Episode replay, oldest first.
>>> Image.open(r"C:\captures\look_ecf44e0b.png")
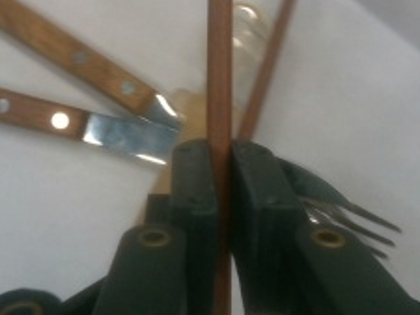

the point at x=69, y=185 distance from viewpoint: 0.17 m
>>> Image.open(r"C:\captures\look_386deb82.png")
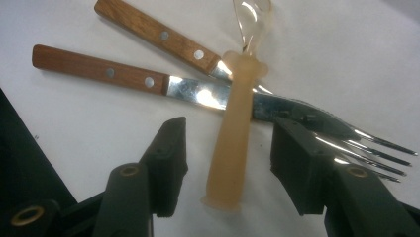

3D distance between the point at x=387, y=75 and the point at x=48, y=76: 0.22 m
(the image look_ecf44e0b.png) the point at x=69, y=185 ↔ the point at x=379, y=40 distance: 0.15 m
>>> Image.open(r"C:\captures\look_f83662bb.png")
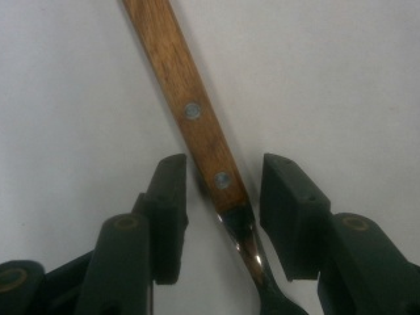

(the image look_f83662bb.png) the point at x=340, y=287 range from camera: 0.06 m
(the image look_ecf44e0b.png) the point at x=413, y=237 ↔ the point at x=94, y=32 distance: 0.16 m
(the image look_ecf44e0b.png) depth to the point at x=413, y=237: 0.16 m
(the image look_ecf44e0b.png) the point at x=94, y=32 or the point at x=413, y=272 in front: the point at x=413, y=272
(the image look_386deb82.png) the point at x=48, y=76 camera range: 0.15 m
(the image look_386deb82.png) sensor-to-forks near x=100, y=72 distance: 0.13 m
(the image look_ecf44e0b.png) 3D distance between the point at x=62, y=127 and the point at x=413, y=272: 0.15 m
